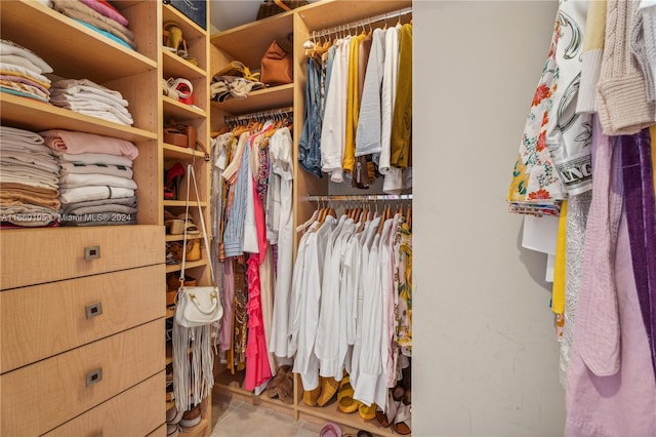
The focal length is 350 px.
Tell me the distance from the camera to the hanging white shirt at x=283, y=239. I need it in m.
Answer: ~1.72 m
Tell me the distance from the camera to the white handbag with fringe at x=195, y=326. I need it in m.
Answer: ~1.53 m
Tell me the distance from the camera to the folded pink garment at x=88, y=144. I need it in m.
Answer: ~1.26 m
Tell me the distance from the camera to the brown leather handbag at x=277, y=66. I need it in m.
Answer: ~1.77 m
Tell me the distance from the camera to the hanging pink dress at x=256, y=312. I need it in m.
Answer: ~1.78 m
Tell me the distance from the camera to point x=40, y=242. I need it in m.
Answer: ~1.05 m
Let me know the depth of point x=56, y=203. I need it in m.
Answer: ~1.18 m
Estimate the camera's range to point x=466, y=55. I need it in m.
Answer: ~0.88 m
